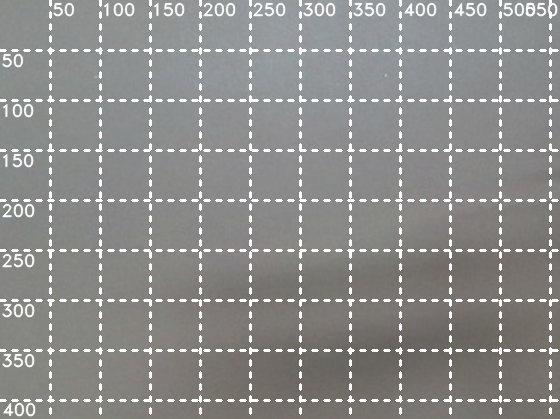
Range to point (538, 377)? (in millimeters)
Around 569 mm.

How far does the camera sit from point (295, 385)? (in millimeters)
Around 597 mm.

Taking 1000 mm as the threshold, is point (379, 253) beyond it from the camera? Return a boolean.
False

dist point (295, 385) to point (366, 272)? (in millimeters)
Around 141 mm.

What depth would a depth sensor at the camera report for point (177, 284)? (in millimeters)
Around 597 mm.

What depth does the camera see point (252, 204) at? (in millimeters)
Around 578 mm.

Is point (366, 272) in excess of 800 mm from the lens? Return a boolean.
False

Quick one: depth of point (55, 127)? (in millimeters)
Around 589 mm.

